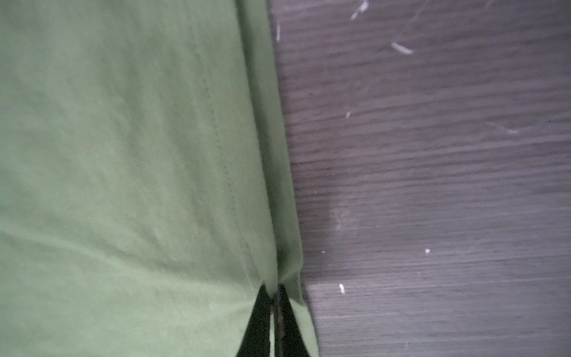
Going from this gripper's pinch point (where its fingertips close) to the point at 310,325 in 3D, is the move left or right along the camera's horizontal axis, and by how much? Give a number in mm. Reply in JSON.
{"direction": "right", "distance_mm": 20}

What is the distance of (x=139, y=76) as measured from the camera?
0.062m

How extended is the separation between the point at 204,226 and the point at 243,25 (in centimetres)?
7.0

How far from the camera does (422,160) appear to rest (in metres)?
0.075

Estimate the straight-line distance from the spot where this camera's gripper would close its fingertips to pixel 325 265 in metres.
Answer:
0.027

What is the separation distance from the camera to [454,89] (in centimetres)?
6.7

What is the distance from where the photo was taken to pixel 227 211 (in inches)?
3.24

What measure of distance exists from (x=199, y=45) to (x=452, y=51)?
7.9 cm

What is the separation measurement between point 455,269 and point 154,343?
16.1 centimetres

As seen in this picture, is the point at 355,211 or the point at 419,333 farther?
the point at 419,333

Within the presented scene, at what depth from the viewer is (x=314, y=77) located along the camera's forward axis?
67 millimetres

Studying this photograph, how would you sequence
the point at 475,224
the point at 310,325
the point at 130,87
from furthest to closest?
the point at 310,325, the point at 475,224, the point at 130,87

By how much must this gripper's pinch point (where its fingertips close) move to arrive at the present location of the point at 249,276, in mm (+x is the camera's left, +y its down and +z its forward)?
(11, -7, 1)

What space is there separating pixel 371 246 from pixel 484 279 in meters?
0.058

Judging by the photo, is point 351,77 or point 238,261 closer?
point 351,77

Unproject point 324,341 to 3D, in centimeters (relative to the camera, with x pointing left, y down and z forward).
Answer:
(-2.8, 8.7, 11.4)

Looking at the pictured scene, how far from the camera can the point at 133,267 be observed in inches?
3.47

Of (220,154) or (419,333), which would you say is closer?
(220,154)

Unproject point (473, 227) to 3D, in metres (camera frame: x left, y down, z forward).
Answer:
(-0.084, 0.019, 0.085)

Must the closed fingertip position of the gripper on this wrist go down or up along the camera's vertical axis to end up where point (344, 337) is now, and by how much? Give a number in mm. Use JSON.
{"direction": "down", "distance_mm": 33}

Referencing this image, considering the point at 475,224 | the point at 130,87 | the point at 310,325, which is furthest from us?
the point at 310,325

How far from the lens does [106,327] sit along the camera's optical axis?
10.8 centimetres

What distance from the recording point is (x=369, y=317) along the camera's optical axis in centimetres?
10.6

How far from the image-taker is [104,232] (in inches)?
3.21

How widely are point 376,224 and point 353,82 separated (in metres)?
0.055

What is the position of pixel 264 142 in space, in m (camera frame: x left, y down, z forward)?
(0.004, -0.012, 0.074)

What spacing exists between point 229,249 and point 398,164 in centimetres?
7.8
